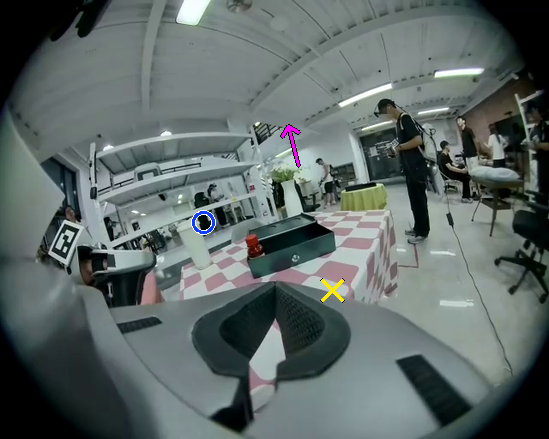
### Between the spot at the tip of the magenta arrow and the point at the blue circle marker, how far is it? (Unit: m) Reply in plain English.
Estimated: 3.35 metres.

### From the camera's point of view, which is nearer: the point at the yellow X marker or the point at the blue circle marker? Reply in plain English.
The point at the yellow X marker is closest.

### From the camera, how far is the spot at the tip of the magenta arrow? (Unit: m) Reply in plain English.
I'd say 3.20 metres.

